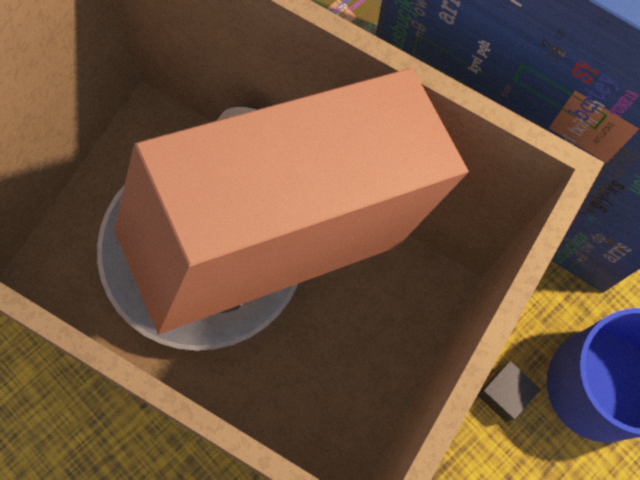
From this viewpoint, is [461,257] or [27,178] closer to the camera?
[27,178]

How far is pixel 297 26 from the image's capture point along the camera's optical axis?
1.495ft

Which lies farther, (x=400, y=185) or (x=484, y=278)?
(x=484, y=278)

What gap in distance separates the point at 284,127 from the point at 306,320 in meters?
0.244

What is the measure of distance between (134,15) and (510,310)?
0.301 metres

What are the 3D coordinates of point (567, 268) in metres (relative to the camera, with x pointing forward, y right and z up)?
(0.639, 0.171, -0.020)

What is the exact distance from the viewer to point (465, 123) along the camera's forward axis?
0.448 metres

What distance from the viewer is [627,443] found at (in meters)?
0.612

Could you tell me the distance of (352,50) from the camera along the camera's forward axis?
44.6cm

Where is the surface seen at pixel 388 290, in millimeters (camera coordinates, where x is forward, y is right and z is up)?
(632, 47, -34)

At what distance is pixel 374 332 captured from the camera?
0.624 m

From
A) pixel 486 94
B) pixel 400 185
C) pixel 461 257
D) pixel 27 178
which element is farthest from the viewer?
pixel 461 257

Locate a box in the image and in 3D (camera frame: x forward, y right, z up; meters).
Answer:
[281, 195], at (0.390, -0.016, 0.019)

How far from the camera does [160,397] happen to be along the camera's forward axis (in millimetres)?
394

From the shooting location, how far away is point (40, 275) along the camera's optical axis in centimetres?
62.7

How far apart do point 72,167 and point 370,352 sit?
241 mm

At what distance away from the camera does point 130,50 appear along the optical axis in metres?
0.623

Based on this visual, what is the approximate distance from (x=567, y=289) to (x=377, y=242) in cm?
22.1
